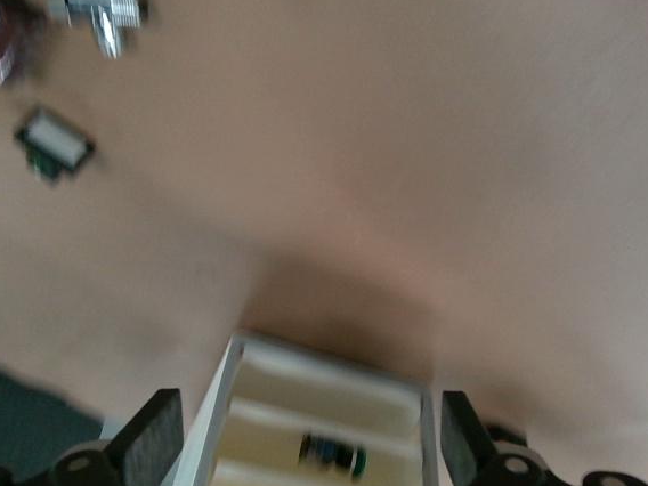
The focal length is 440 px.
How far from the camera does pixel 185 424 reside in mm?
799

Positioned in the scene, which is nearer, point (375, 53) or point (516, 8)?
point (516, 8)

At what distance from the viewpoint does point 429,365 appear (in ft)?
1.818

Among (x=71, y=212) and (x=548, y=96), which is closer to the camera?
(x=548, y=96)

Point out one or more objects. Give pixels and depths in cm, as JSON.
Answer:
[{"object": "open drawer", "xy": [254, 369], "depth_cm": 55.1}, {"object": "blurred button", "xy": [333, 455], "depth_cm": 52.7}]

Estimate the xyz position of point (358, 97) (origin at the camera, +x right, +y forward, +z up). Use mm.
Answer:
(25, 317, 104)

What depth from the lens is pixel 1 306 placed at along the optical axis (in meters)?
0.593

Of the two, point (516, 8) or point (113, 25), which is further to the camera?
point (113, 25)

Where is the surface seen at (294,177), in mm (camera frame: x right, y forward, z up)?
(-24, 374, 55)

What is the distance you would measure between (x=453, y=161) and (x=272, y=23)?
16.5 centimetres

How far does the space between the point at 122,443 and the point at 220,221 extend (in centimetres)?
31.9

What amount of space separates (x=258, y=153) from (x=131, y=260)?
0.218 m

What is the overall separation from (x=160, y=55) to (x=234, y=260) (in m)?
0.211

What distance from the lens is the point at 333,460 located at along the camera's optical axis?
1.725ft

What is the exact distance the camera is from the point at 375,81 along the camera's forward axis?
0.307 m

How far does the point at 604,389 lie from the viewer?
541 millimetres

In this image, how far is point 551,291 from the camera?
429 millimetres

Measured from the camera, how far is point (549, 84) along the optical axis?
0.290m
